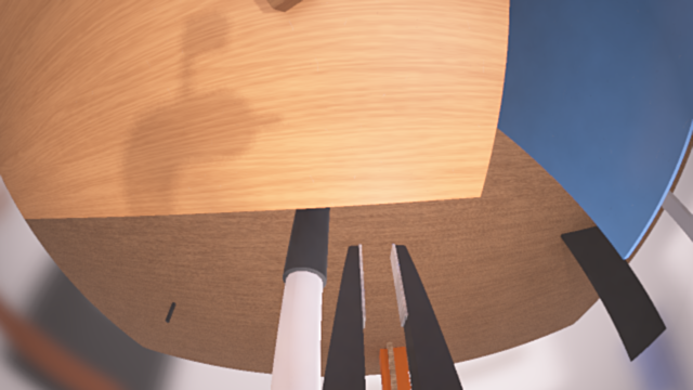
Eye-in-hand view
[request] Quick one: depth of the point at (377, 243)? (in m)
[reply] 1.571m
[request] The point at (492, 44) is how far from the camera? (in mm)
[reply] 257mm
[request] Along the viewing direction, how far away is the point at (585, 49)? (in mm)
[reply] 280mm
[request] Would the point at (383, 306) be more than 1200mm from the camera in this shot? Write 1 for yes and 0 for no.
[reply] 1
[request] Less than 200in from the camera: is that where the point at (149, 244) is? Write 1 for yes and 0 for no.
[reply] 1
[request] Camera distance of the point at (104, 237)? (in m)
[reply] 1.585m
